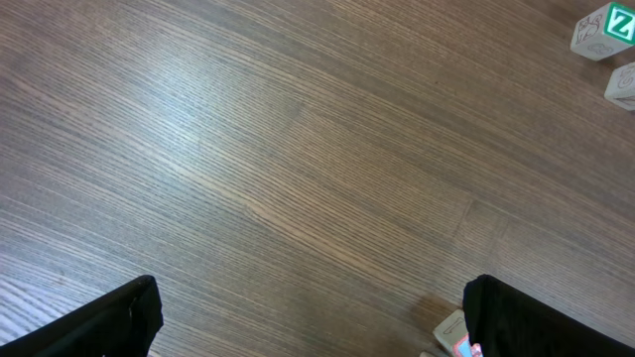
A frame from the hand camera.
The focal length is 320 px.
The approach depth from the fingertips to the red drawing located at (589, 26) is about 24cm.
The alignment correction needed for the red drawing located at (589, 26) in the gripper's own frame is 24cm right and 7cm up.
